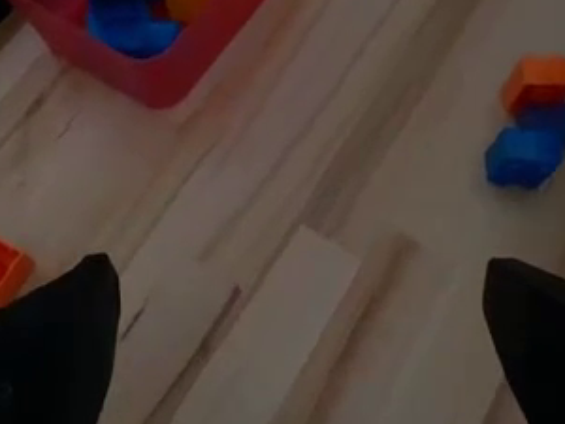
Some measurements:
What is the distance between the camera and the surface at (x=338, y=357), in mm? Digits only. 331
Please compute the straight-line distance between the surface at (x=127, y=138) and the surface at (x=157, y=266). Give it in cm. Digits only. 8.6
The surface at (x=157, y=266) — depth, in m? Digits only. 0.348
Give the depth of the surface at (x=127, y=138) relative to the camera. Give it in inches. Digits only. 14.8
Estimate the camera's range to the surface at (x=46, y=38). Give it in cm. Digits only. 38.4
